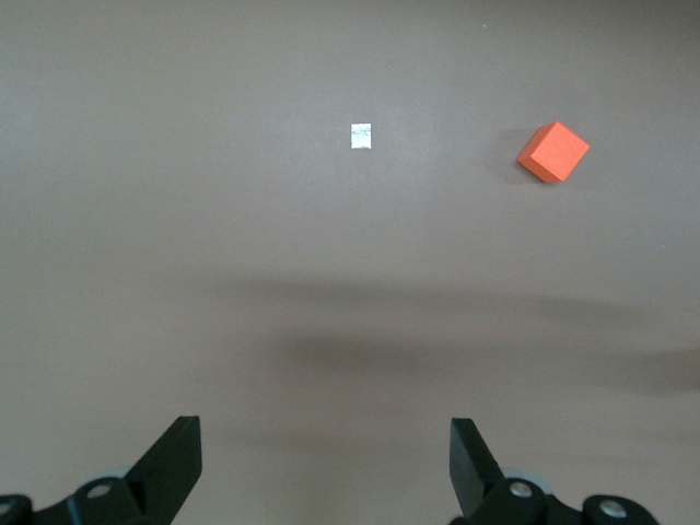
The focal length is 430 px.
camera range to point column 479, row 265 (inches): 21.7
Euclidean distance point column 488, row 143 to point column 256, row 279 (inches): 13.5
depth of point column 9, row 164 (inches): 21.4
3D dist point column 9, row 164 to point column 502, row 275 (inches): 25.8
point column 502, row 275 camera distance (inches): 21.7
viewer distance to point column 488, row 143 (inches): 20.7
